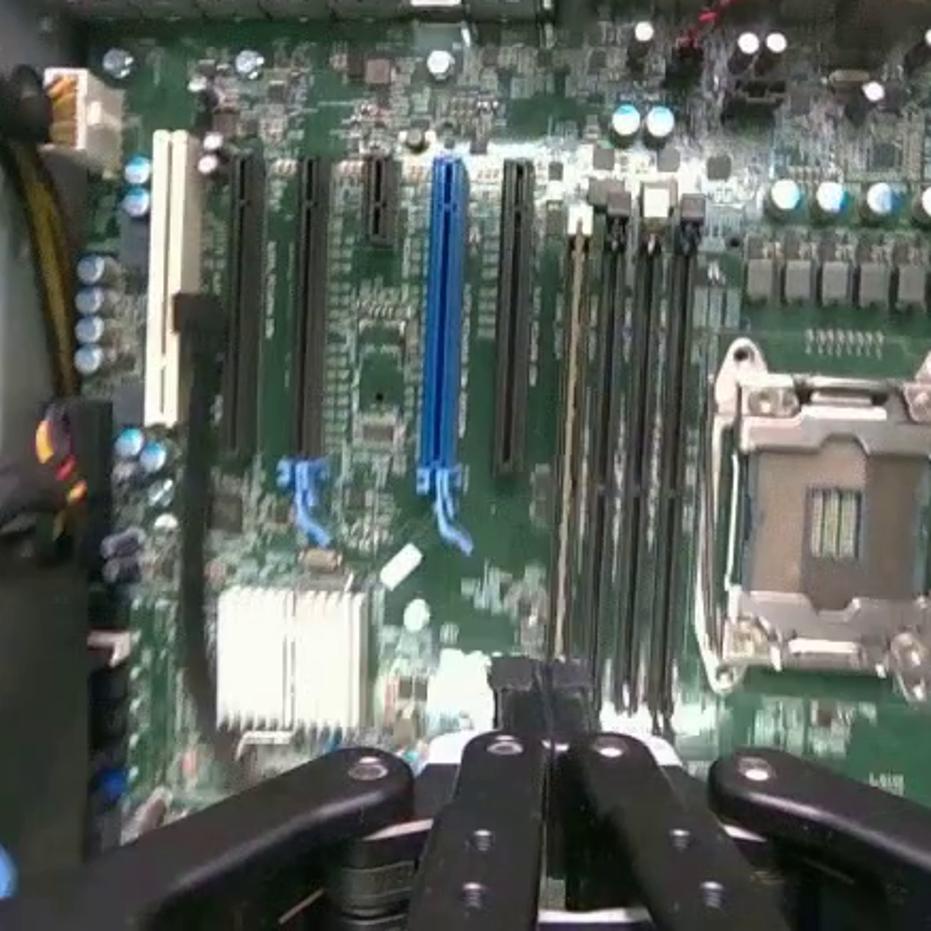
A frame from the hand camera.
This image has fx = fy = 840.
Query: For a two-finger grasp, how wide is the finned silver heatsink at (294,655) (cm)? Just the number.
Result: 4.5
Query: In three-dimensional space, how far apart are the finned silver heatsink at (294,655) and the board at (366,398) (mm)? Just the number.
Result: 80
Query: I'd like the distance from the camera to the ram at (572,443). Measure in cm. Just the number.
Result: 24.7
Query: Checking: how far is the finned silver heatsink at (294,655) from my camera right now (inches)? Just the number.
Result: 9.8
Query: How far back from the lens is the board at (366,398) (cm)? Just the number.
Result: 25.4
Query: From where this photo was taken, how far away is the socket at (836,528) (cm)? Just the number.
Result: 24.1
